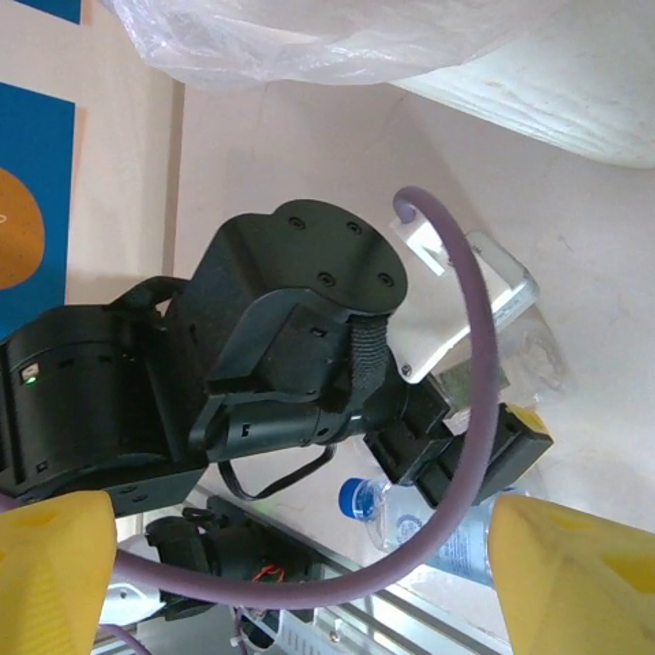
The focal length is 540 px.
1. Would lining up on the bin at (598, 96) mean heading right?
yes
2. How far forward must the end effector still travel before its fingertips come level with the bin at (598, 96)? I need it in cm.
14.5 centimeters
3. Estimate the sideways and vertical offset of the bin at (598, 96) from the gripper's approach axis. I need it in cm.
10.9 centimeters to the right and 6.0 centimeters up
